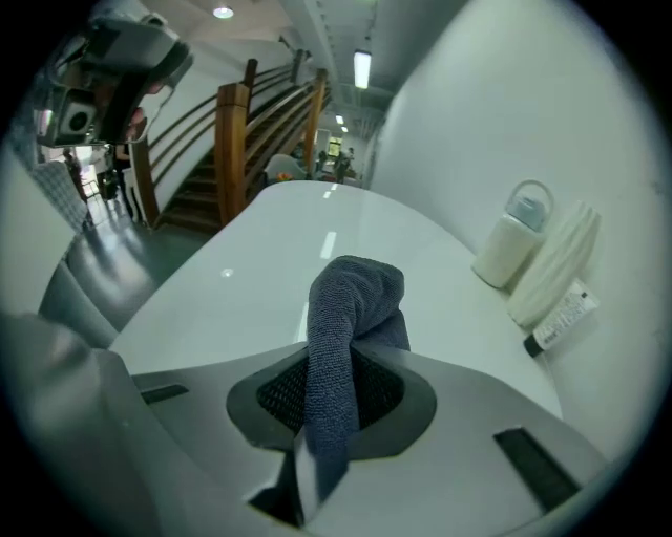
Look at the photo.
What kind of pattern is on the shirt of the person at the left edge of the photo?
A checked pattern
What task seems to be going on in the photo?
A gripper seems to be handling a cloth at a white table, perhaps to wipe or move it.
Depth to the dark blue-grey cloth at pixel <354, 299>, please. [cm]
Relative to the camera, the dark blue-grey cloth at pixel <354, 299> sits at a depth of 10.3 centimeters.
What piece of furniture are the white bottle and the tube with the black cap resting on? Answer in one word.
Table
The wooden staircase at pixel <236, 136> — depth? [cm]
Seen from the camera, the wooden staircase at pixel <236, 136> lies at a depth of 79.1 centimeters.
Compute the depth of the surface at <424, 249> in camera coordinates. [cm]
From the lens, the surface at <424, 249> is about 30.0 centimeters away.
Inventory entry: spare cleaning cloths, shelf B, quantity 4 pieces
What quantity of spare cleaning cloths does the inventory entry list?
4 pieces
